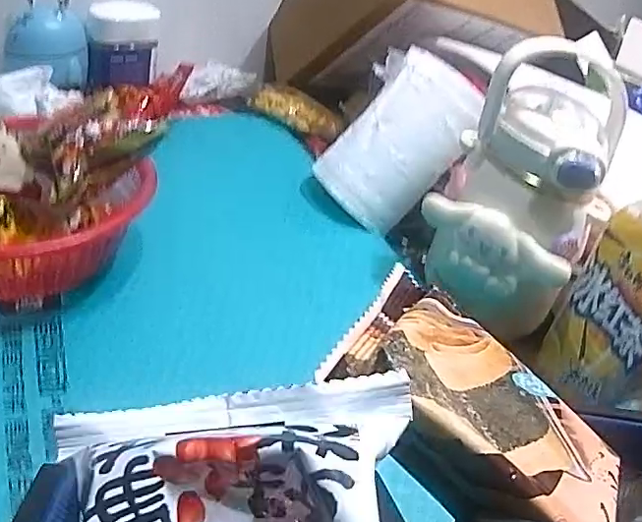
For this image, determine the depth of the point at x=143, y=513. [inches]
3.5in.

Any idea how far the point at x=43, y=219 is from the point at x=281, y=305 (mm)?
155mm.

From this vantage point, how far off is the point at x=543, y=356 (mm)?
350mm.

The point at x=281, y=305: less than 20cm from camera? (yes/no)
No.

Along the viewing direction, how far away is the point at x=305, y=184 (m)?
0.491m.

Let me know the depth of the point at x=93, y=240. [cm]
29.8cm.

